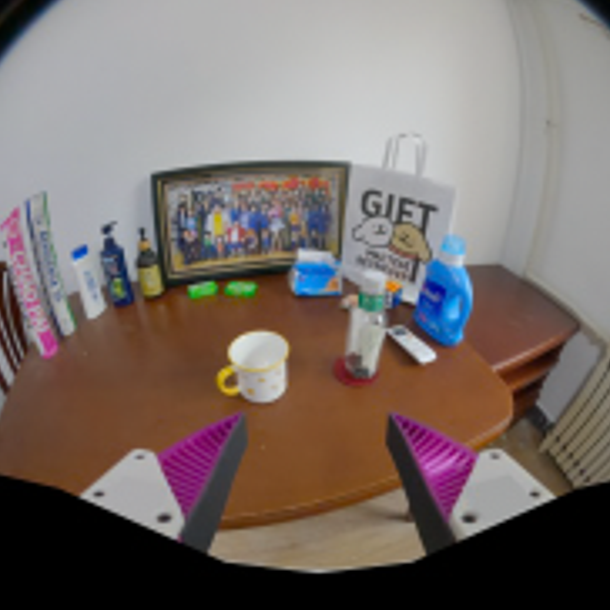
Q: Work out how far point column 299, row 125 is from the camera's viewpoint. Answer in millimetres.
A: Roughly 776 mm.
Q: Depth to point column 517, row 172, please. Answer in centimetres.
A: Approximately 107.2 cm.
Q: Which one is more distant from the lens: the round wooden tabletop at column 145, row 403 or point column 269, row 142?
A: My answer is point column 269, row 142.
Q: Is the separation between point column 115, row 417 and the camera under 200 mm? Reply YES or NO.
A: NO
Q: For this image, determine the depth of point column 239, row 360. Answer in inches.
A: Roughly 18.4 in from the viewpoint.
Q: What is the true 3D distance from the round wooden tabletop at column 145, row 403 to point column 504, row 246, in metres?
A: Looks like 1.656 m.
